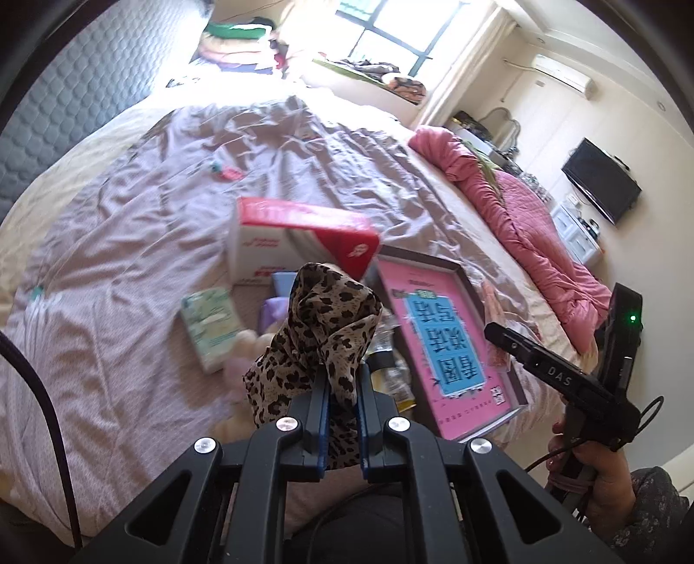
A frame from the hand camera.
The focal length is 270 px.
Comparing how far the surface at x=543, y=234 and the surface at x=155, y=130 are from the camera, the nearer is the surface at x=155, y=130.
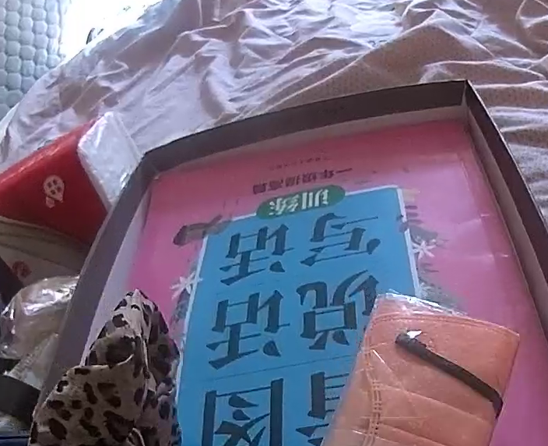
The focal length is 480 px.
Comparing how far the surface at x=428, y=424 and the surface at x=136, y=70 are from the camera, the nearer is the surface at x=428, y=424.
